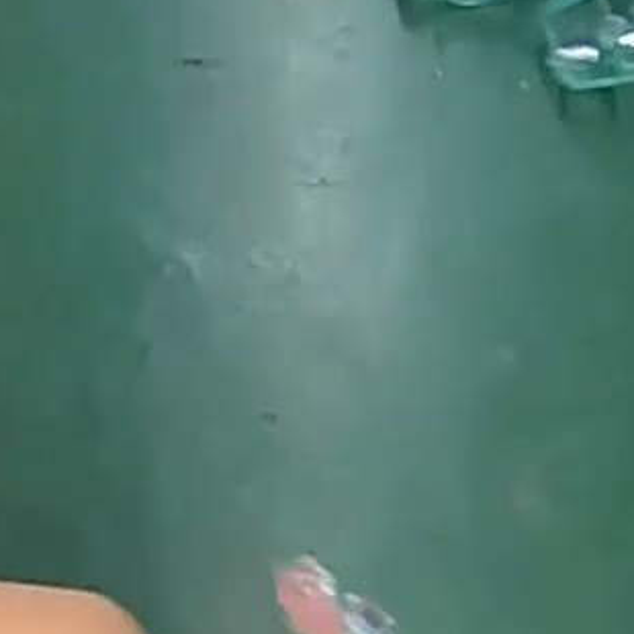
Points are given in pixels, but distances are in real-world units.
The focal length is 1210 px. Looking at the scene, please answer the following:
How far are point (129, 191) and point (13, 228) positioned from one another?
0.104ft

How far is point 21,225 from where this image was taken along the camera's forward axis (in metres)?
0.308

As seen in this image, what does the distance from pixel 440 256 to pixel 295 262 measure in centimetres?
3.8

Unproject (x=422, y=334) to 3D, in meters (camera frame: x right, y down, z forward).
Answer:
(0.027, 0.004, 0.309)

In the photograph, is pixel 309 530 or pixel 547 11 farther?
pixel 547 11

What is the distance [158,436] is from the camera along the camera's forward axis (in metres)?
0.291

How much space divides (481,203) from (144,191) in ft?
0.294

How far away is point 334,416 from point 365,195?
0.062 metres

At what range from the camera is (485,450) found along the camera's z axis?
0.303 meters

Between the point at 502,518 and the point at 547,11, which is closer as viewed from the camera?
the point at 502,518

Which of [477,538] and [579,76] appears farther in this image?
[579,76]

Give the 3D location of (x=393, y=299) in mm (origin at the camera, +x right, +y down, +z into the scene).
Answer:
(20, -4, 312)

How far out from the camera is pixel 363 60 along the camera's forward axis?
0.342m

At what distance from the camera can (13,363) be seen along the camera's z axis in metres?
0.293

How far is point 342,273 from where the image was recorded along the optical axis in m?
0.313

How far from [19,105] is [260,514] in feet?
0.427

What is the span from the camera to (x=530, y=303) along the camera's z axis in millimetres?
316

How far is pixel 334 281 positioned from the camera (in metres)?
0.313

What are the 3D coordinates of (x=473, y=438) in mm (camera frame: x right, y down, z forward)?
(39, 30, 303)

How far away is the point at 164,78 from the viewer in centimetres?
32.9

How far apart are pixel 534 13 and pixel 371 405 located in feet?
0.408
